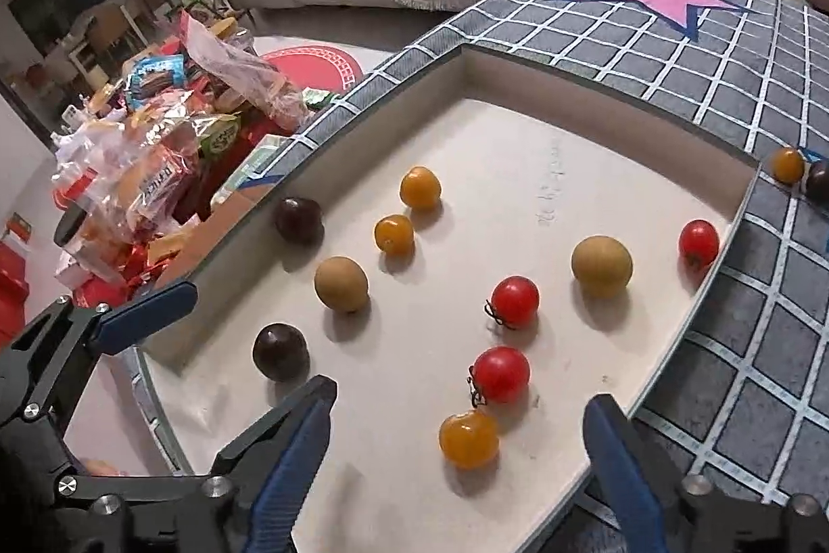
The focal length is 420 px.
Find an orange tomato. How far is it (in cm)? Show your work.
Pixel: (469, 438)
Edge pixels: (440, 450), (498, 433)
Apparent size = sqrt((498 - 440)^2 + (450 - 433)^2) = 60 px
Actual size: about 2.3 cm
Distance from the camera = focal length * actual size / apparent size = 420 * 2.3 / 60 = 16.1 cm
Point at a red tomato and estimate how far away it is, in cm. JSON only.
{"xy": [500, 374], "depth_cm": 15.6}
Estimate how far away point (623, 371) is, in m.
0.166
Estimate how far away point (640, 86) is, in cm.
25.0
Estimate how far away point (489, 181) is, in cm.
22.7
